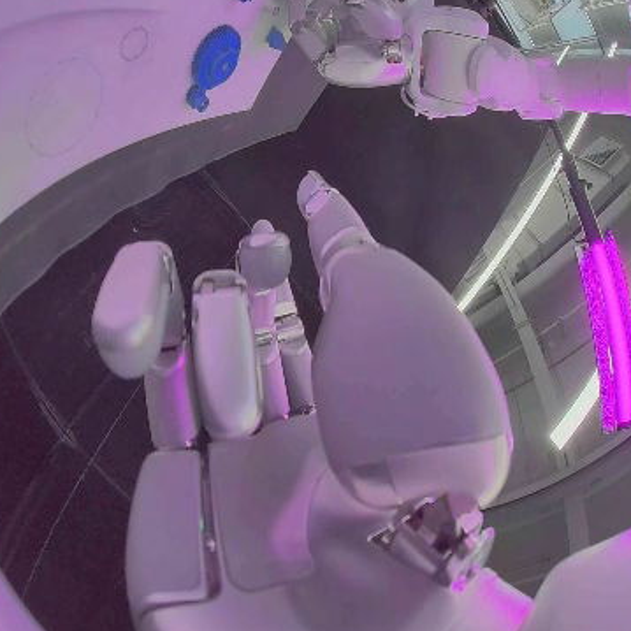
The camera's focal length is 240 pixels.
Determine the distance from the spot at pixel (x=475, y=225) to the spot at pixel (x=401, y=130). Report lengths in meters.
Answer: 0.621
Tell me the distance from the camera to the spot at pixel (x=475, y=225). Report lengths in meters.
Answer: 1.111
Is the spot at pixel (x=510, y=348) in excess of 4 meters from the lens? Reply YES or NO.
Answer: NO
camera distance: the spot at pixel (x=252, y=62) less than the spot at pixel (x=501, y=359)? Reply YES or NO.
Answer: YES
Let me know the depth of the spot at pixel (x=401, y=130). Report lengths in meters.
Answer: 0.909
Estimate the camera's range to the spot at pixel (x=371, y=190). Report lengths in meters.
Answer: 1.023
